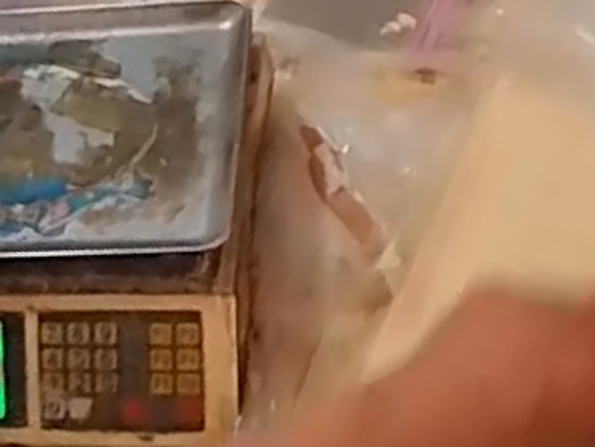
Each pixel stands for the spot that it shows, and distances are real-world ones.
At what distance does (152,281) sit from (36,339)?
83 millimetres

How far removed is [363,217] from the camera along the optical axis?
0.742m

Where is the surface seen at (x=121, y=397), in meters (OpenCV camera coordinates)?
(-0.111, 0.110, 0.626)

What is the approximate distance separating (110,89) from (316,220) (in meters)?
0.176

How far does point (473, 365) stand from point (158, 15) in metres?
0.481

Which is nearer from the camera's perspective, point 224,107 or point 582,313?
point 582,313

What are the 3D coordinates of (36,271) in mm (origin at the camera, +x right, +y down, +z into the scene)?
(-168, 31, 636)

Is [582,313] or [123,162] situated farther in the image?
[123,162]

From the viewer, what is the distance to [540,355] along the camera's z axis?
34.9 centimetres

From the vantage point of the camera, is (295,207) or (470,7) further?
(470,7)

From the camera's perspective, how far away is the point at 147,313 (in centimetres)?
62.1

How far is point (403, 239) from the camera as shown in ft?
2.406

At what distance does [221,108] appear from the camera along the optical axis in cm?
67.9

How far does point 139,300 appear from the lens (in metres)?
0.622

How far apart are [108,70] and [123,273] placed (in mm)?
177

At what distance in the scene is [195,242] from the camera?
0.617 metres

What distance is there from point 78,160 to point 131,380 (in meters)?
0.155

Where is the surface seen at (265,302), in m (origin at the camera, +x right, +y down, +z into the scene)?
(-0.022, 0.054, 0.680)

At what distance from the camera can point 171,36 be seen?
2.427 ft

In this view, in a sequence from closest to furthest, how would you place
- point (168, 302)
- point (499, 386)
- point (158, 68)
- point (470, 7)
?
point (499, 386) < point (168, 302) < point (158, 68) < point (470, 7)

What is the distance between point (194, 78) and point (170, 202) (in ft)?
0.379

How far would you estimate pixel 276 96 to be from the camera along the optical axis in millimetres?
809

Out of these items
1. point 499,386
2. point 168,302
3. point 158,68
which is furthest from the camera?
point 158,68
